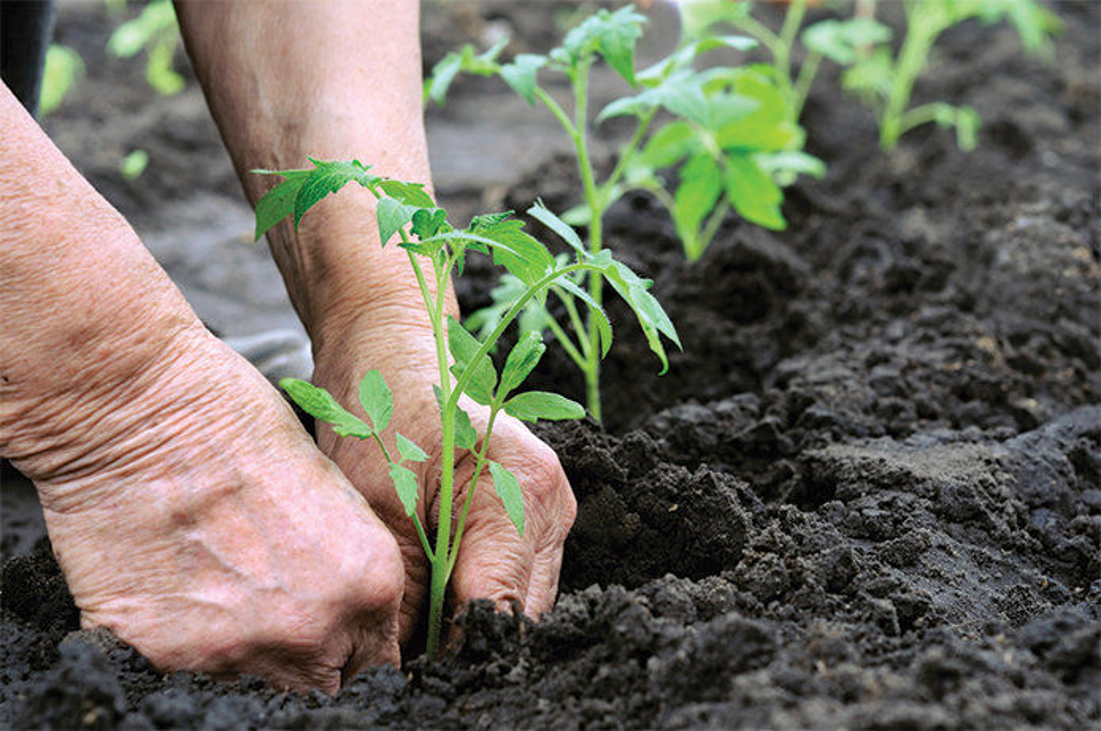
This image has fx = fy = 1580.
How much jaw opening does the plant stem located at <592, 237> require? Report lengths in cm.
0.6 cm
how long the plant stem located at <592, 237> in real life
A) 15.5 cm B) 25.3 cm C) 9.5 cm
A) 15.5 cm
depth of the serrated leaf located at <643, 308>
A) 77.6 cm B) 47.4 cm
B) 47.4 cm
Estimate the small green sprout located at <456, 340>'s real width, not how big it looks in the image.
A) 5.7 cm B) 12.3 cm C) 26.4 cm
B) 12.3 cm
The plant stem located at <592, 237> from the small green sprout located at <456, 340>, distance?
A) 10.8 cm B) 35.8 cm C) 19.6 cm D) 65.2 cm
C) 19.6 cm
